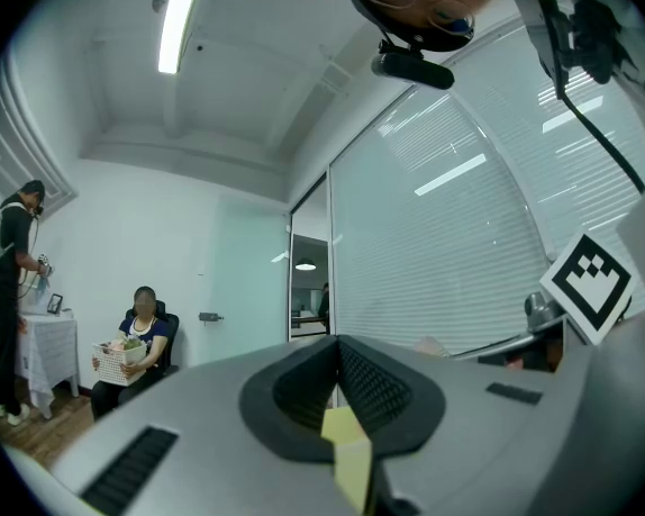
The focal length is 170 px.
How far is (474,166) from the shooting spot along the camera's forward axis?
452 mm

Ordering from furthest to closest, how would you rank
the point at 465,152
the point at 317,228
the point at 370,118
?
the point at 317,228
the point at 370,118
the point at 465,152

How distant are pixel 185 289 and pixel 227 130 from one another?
6.727ft

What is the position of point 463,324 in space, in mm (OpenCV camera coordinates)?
(485, 235, 456)

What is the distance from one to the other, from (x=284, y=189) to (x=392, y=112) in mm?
1656

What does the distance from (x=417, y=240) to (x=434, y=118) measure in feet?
2.074

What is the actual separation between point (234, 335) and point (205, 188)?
1.544m

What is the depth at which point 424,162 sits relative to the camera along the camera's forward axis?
64.3 cm

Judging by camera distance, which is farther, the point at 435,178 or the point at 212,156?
the point at 212,156

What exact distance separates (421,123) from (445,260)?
2.364ft

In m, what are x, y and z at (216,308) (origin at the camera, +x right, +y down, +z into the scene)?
(-0.982, 0.465, 1.410)

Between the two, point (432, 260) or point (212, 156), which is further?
point (212, 156)

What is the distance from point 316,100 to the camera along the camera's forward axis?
5.223ft

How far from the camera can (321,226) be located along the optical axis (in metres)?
2.387

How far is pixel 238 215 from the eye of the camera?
67.80 inches

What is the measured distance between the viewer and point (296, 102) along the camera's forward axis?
1496 millimetres

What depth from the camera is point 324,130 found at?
5.233ft

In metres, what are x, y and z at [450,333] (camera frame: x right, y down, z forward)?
(0.457, 0.277, 0.490)

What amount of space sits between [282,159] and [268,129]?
471 millimetres

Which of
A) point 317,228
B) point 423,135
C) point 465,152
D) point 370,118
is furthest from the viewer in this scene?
point 317,228

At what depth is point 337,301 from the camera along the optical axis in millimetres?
1046

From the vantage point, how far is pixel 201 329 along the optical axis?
1294 mm
